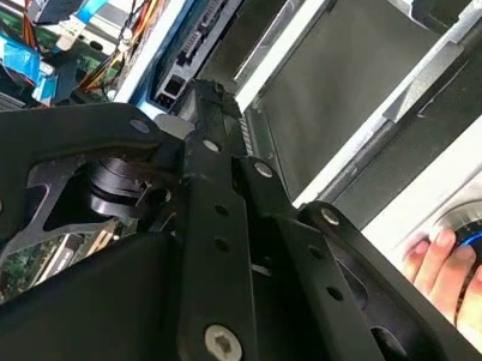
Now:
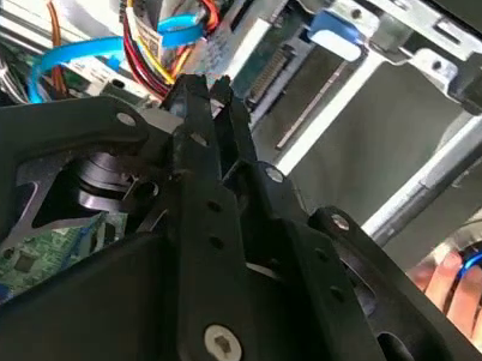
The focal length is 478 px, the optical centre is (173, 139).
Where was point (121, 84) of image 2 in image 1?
[99, 46]
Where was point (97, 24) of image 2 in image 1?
out of view
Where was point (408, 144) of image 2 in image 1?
[381, 88]
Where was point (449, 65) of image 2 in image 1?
out of view
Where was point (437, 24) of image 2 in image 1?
out of view
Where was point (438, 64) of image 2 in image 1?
out of view
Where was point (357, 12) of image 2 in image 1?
out of view
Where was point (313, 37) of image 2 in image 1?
out of view
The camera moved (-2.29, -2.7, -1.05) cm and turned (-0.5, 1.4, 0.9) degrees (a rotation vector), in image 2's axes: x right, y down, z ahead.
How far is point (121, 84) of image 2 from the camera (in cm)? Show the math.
In image 1: (99, 46)
Lens distortion: small
Corrected for the turn = (99, 46) rotated by (0.5, -1.4, -0.9) degrees = (85, 43)
Shift in y = 43 − 84 = -41 px
Pixels from centre = 43 − 139 = -96 px
Depth = (focal length × move down − pixels from centre × move ahead) ÷ shift = (478 × (-2.7) − (-96) × (-1.05)) ÷ (-41) = (-1290.6 − 100.8) ÷ (-41) = -1391.4 ÷ (-41) = 33.9 cm
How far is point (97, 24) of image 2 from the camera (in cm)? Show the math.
In image 1: out of view, so can't triangulate
Depth by eye ≈ 31.6 cm
